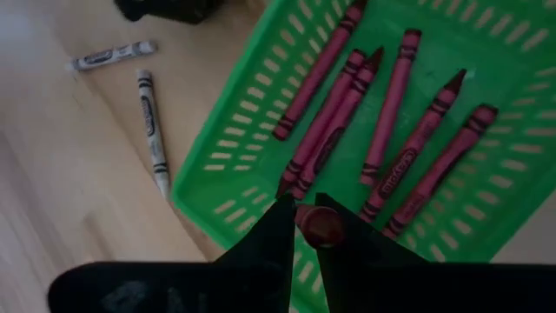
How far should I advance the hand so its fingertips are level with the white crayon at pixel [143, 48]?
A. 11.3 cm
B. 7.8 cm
A

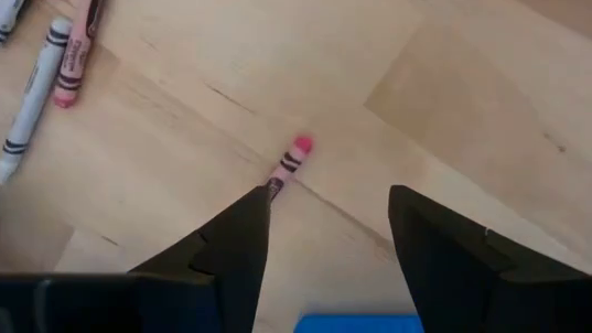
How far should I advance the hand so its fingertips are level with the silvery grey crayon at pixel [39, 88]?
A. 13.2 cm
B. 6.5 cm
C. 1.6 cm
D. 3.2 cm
B

